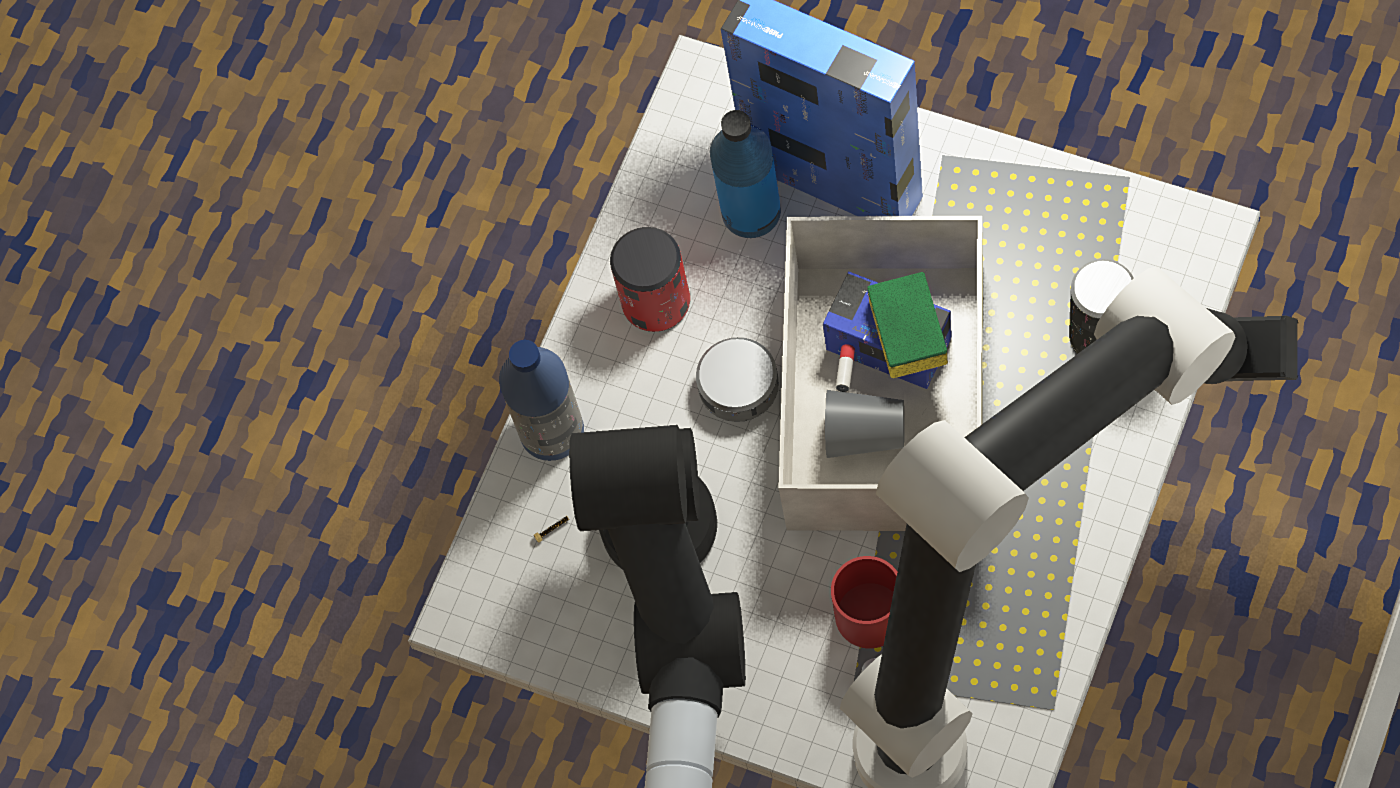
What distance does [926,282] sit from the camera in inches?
124.25

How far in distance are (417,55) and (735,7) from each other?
142.3 cm

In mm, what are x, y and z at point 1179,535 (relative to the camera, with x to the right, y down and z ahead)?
(628, 185, 4040)

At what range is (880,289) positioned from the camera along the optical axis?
3158mm

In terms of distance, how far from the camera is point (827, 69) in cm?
304.5

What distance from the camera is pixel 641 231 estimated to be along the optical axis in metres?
3.207

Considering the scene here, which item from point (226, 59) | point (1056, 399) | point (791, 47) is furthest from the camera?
point (226, 59)

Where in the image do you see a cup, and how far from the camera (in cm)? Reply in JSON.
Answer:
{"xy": [862, 423], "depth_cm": 314.5}

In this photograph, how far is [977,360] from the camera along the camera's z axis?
310.1cm

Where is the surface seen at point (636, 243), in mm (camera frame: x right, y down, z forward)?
(-66, -156, 3202)

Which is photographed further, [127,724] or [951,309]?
[127,724]

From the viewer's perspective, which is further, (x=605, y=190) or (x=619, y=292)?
(x=605, y=190)

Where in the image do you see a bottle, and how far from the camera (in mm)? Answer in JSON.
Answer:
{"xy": [540, 400], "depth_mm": 3101}

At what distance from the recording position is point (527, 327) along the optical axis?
167.20 inches

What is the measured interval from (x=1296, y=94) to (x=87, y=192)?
5.601 feet

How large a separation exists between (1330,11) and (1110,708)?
1.068 meters

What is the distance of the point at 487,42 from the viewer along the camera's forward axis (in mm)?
4430

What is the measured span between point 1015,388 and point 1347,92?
4.151 feet

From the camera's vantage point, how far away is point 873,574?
311.6cm
